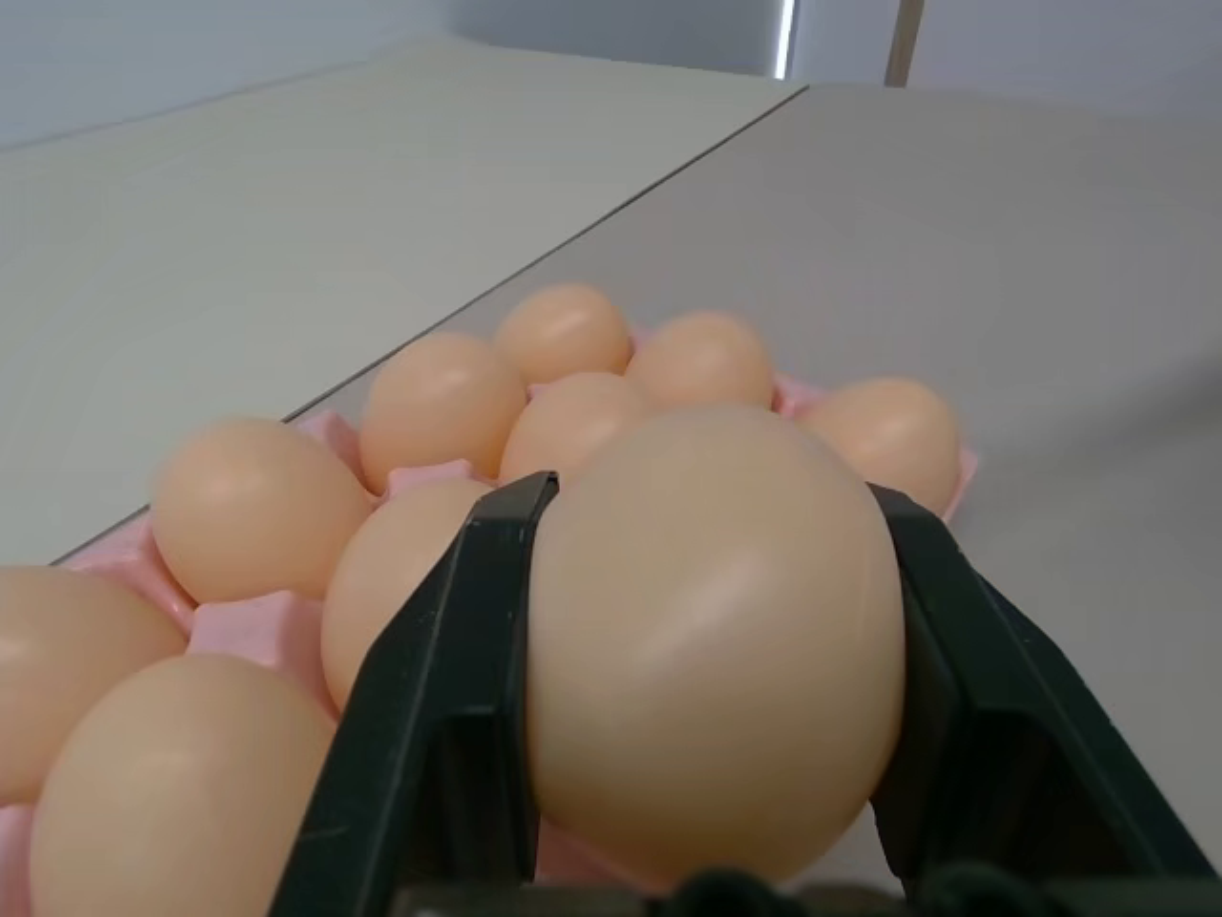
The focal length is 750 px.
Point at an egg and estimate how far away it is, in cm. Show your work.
Pixel: (711, 640)
Edges: (529, 646), (904, 646)
Span in the image = 904 - 529 = 375 px
True span ≈ 3.3 cm
Depth = focal length × true span / span in the image = 750 × 3.3 / 375 = 6.6 cm
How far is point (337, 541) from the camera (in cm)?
14.1
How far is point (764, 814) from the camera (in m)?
0.06
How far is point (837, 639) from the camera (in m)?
0.06
